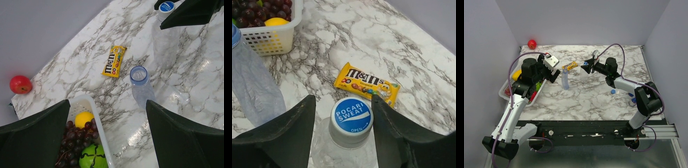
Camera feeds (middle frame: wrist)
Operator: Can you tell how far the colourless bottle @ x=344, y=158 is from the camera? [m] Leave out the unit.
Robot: 0.148
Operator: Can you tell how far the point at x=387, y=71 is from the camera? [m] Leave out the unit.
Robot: 0.428
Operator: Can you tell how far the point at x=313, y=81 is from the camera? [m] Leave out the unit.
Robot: 0.405
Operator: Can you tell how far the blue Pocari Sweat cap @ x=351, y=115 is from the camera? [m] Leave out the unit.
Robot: 0.126
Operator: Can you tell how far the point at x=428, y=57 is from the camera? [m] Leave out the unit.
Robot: 0.460
